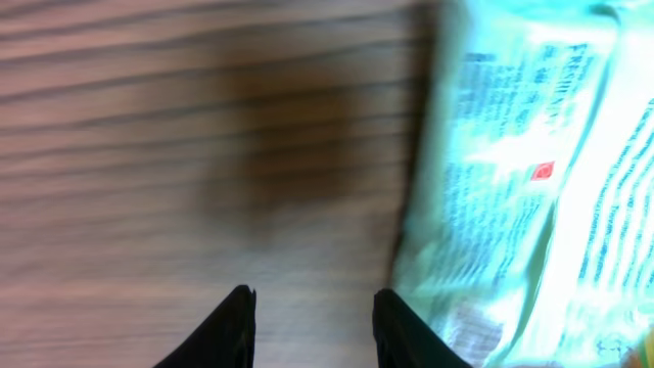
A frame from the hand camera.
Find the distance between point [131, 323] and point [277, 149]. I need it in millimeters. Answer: ~81 mm
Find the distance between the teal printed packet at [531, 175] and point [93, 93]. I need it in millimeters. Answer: ~140 mm
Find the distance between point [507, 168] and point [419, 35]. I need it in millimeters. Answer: ~54 mm
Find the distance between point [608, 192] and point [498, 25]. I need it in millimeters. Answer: ~73 mm
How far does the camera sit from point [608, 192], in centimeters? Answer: ~11.6 cm
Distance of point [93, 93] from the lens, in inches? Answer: ~3.7 in
